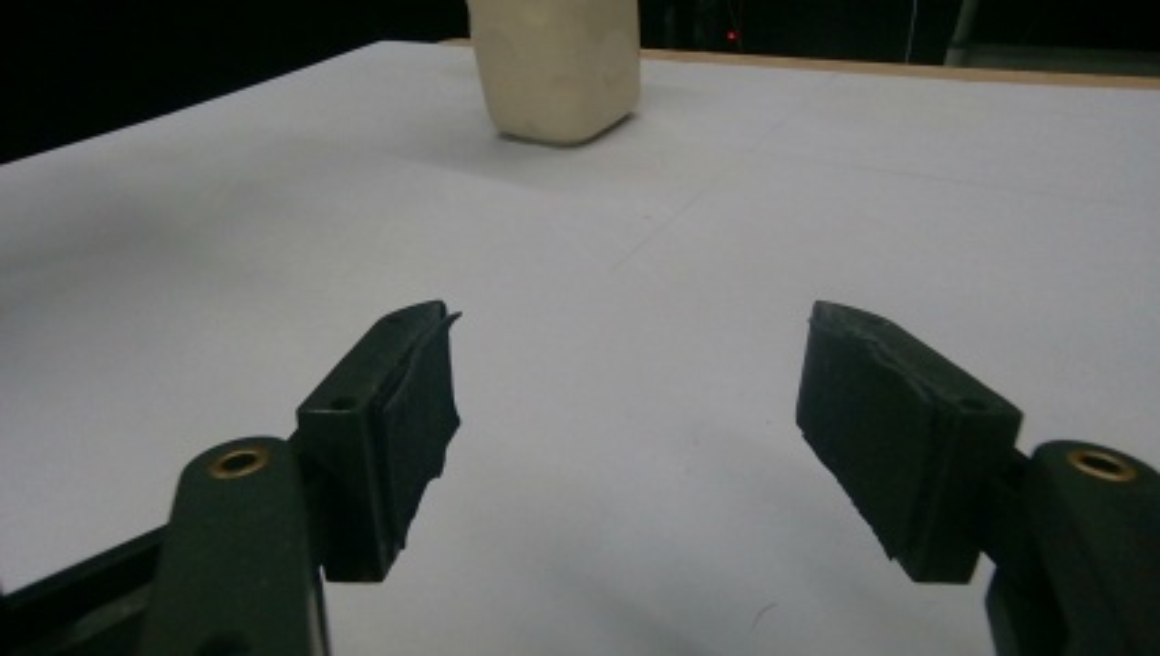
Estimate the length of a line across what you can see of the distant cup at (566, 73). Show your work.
True size ≈ 9.5 cm
Edge pixels: (480, 73), (638, 73)
Size in pixels = 638 - 480 = 158 px
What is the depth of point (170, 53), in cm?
89.0
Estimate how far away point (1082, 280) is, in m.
0.202
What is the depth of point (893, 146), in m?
0.301
